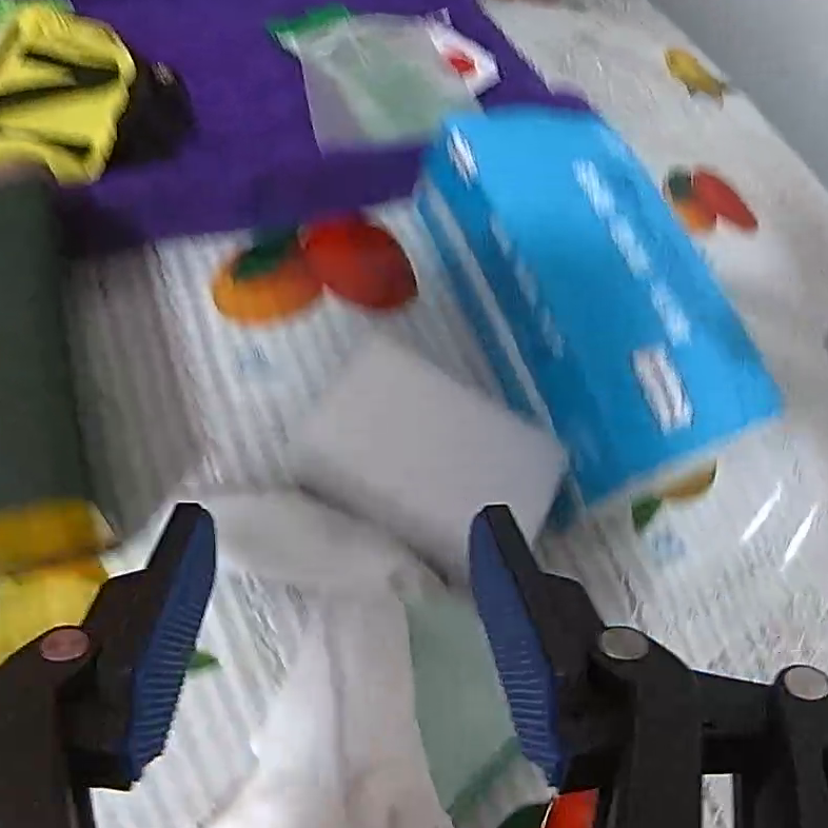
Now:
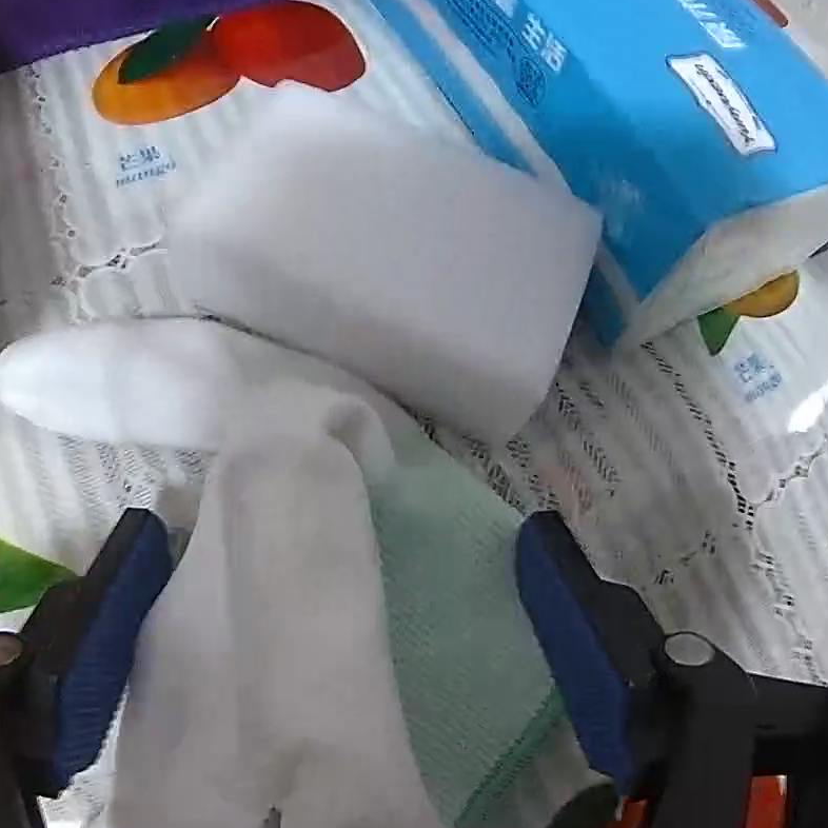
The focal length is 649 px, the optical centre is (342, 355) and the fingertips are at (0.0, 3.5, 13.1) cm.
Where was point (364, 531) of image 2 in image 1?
[405, 645]
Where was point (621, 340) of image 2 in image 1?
[574, 523]
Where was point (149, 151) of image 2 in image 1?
[258, 350]
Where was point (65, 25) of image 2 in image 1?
[188, 226]
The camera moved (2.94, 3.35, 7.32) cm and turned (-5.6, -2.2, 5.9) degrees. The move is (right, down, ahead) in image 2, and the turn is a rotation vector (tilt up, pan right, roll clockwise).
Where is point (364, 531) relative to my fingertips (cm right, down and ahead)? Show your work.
Same point in image 1: (405, 645)
Lens distortion: too large to triangulate
Depth by eye ≈ 10.5 cm
Right of the camera = (x − centre x) × depth ÷ focal length = (364 − 342) × 10.5 ÷ 649 = 0.4 cm
Down from the camera = (y − centre y) × depth ÷ focal length = (531 − 355) × 10.5 ÷ 649 = 2.8 cm
From the fingertips = (right, down, depth) − fingertips = (0.4, 2.8, 10.5) − (0.0, 3.5, 13.1) = (0.4, -0.7, -2.6) cm
If I closed now, would that point be between the fingertips? maybe
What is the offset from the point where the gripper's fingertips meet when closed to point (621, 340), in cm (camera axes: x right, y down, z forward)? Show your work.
Same point in image 1: (574, 523)
Lens distortion: too large to triangulate
Depth by eye ≈ 14.2 cm
Right of the camera ≈ 6.5 cm
Down from the camera ≈ -0.4 cm
From the fingertips = (right, down, depth) − fingertips = (6.5, -0.4, 14.2) − (0.0, 3.5, 13.1) = (6.5, -3.9, 1.1) cm
If I closed now, would that point be between the fingertips? no
